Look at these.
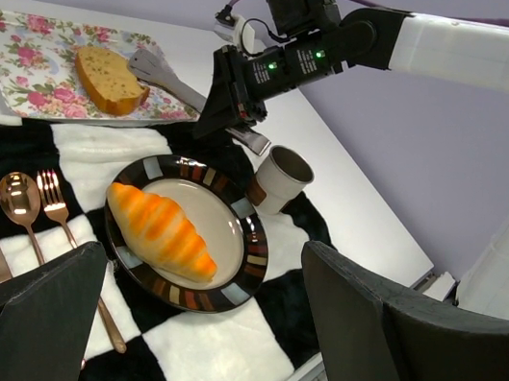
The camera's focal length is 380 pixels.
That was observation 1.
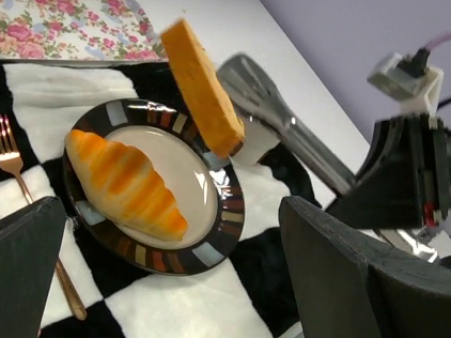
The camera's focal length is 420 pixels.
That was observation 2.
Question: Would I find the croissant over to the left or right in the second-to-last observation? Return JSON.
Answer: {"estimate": "left"}

